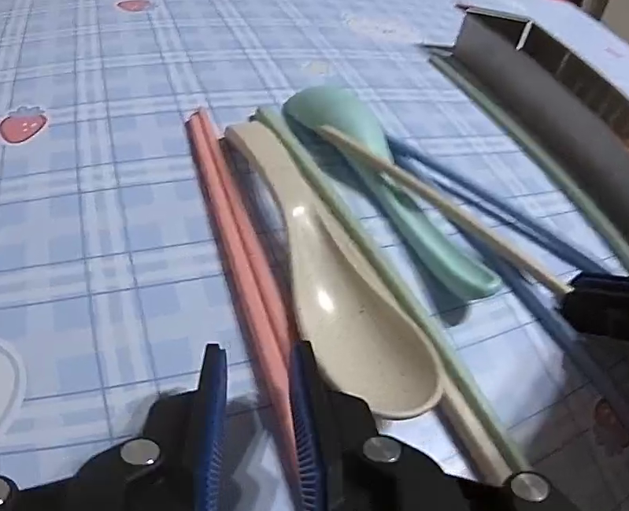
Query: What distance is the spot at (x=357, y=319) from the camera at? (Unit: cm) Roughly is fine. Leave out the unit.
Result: 16
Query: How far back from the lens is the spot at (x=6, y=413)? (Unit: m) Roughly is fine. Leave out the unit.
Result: 0.11
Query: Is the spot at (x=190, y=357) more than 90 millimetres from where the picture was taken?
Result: Yes.
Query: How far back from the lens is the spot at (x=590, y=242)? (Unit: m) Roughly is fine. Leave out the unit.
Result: 0.23
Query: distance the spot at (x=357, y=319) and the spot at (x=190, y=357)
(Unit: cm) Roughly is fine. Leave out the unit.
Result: 5
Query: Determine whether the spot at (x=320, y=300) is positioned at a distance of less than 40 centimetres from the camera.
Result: Yes.
